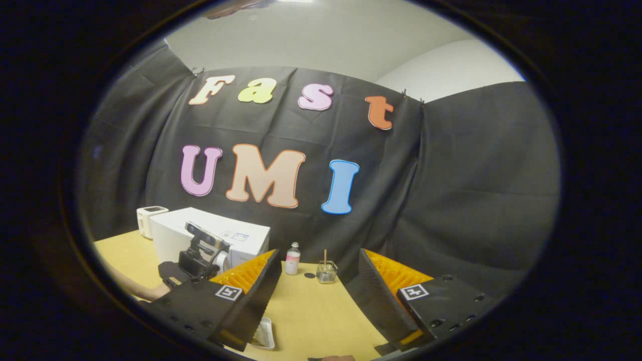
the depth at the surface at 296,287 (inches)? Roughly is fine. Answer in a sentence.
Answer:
As far as I can tell, the surface at 296,287 is 22 inches from the camera.
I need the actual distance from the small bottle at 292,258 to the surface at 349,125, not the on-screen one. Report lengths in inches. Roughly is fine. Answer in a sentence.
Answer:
The estimated distance from the surface at 349,125 to the small bottle at 292,258 is 33 inches.
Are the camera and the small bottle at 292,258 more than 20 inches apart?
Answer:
Yes
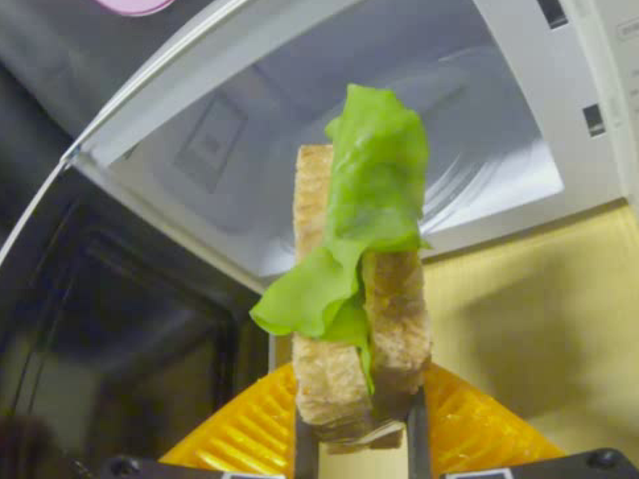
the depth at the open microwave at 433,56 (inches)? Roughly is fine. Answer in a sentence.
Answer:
As far as I can tell, the open microwave at 433,56 is 14 inches from the camera.
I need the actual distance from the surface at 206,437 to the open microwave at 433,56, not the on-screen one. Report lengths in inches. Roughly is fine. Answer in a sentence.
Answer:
The estimated distance from the open microwave at 433,56 to the surface at 206,437 is 15 inches.
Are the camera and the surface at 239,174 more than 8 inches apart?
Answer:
Yes
